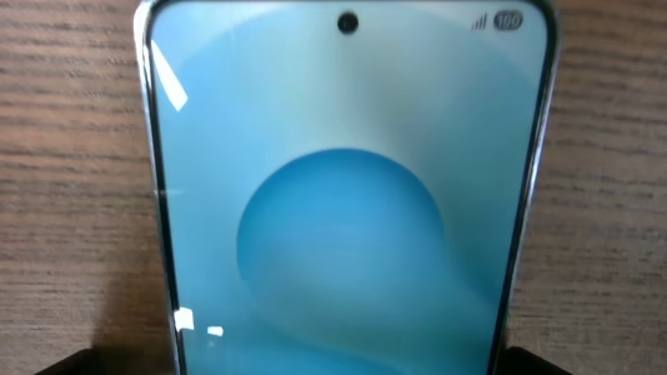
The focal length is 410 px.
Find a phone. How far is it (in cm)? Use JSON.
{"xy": [346, 113], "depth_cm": 7.7}
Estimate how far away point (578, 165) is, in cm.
8.3
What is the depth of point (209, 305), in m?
0.089
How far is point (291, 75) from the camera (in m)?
0.075
